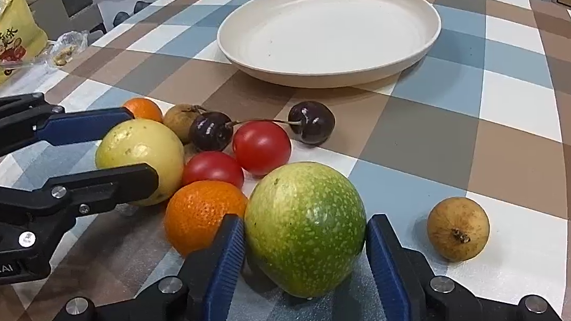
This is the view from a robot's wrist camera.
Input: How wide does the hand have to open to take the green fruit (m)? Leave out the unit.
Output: 0.048
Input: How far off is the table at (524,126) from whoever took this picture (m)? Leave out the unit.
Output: 0.202
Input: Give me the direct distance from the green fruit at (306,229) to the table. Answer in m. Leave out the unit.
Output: 0.192
